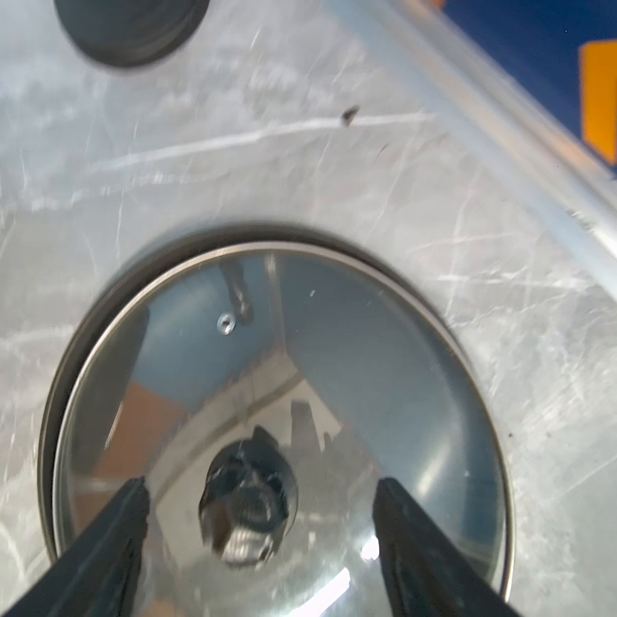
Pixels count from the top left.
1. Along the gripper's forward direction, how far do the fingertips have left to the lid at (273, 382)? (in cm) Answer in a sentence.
In the pointing direction, the distance still to close between the jaws and the lid at (273, 382) is 10.3 cm.
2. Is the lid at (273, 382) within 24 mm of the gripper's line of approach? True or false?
false
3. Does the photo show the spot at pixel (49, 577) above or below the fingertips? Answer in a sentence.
In the photo, the spot at pixel (49, 577) is below the fingertips.
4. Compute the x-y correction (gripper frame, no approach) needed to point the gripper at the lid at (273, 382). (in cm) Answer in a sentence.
The alignment correction needed for the lid at (273, 382) in the end effector's frame is 0.6 cm to the right and 4.4 cm down.
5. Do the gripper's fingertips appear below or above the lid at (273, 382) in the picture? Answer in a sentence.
In the picture, the gripper's fingertips are below the lid at (273, 382).
